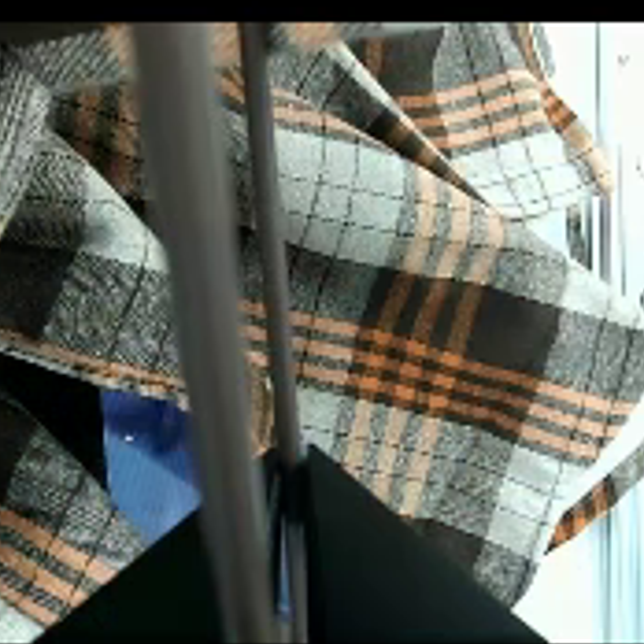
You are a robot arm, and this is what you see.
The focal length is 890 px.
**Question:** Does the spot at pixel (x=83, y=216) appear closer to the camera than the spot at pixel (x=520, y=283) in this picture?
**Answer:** yes

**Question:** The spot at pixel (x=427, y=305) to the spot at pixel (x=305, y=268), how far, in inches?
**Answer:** Close to 2.0 inches.

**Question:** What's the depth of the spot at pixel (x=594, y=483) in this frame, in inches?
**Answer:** Its depth is about 14.5 inches.

